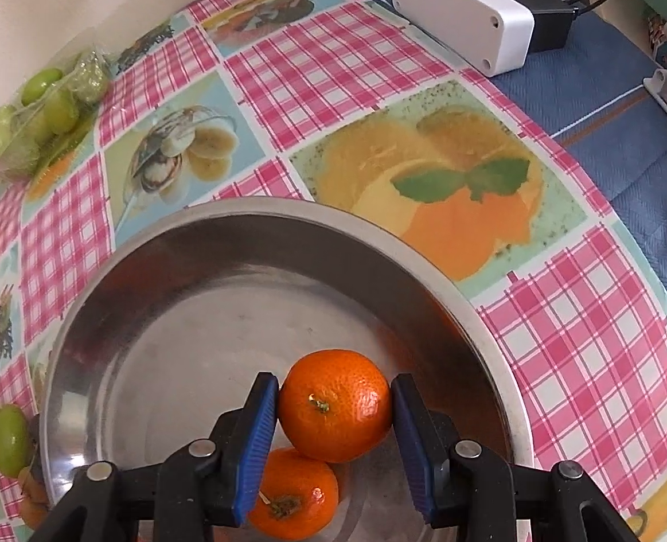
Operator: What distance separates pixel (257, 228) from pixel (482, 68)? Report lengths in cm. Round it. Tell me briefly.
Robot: The estimated distance from pixel (482, 68) to pixel (257, 228) is 17 centimeters.
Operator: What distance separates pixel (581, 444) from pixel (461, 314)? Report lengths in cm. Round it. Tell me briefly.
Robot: The estimated distance from pixel (461, 314) to pixel (581, 444) is 9 centimeters.
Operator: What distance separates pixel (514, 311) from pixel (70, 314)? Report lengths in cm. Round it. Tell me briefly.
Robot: The estimated distance from pixel (70, 314) to pixel (514, 311) is 22 centimeters.
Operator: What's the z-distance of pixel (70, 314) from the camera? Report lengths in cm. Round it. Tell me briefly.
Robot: Pixel (70, 314) appears at a camera distance of 15 centimeters.
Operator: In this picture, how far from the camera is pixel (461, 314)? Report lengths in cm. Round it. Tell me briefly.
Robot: The distance between the lens and pixel (461, 314) is 11 centimeters.
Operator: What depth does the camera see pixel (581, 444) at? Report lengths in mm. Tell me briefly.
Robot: Pixel (581, 444) lies at roughly 110 millimeters from the camera.
